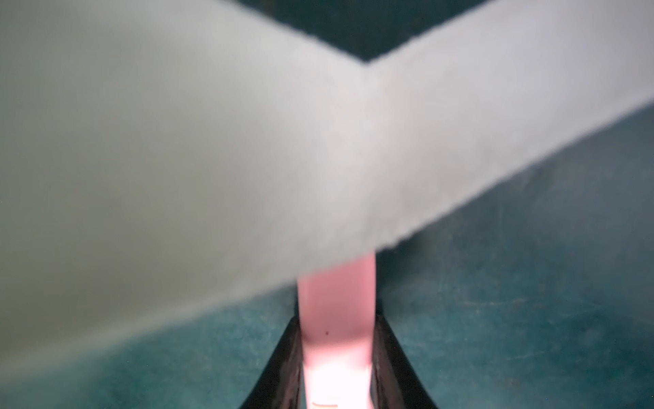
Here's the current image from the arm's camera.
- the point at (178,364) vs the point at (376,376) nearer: The point at (376,376)
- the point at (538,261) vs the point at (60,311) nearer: The point at (538,261)
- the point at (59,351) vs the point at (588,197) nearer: The point at (588,197)
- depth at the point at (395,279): 8.7 cm
